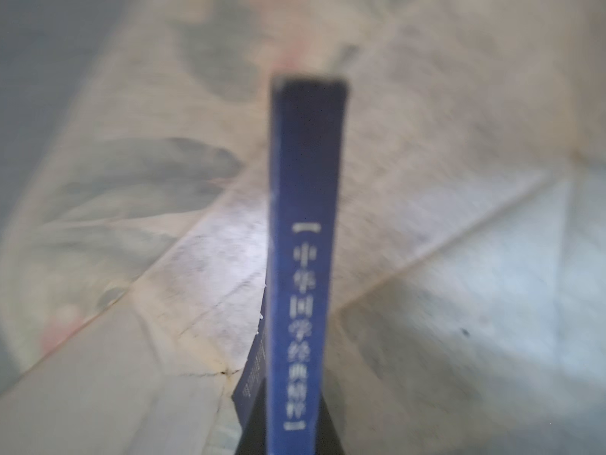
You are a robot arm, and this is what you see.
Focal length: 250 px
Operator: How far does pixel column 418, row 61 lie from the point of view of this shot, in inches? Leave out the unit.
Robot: 4.2
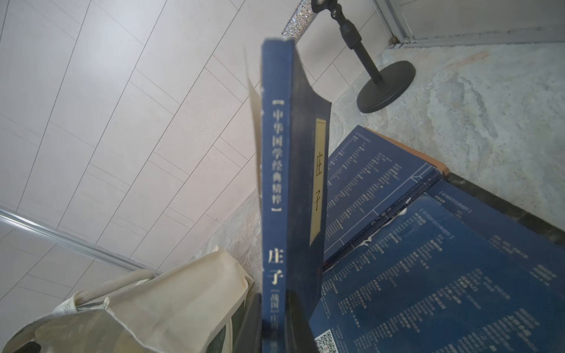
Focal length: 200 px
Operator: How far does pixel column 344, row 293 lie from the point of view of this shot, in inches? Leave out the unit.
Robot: 8.5
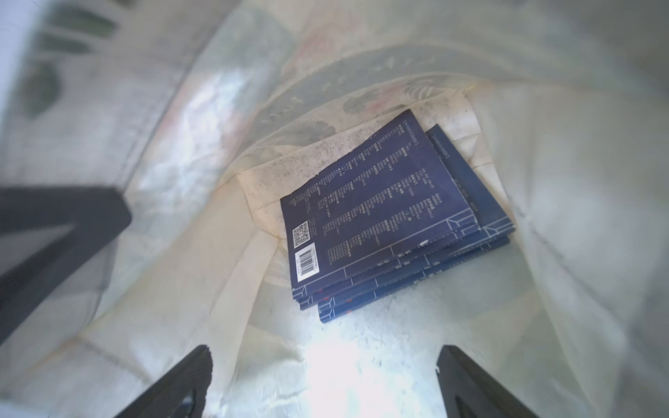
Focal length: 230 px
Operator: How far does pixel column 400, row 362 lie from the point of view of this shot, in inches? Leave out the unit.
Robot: 8.3
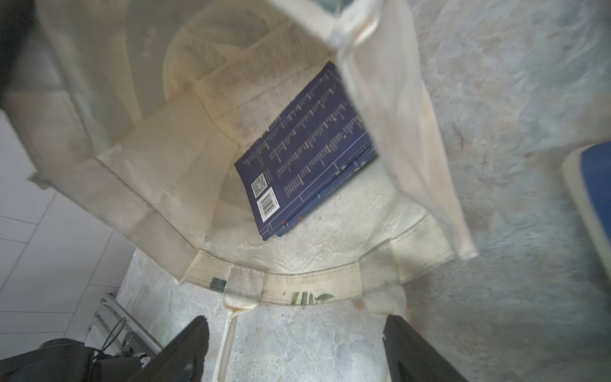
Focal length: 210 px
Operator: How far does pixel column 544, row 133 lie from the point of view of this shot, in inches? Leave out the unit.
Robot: 6.4
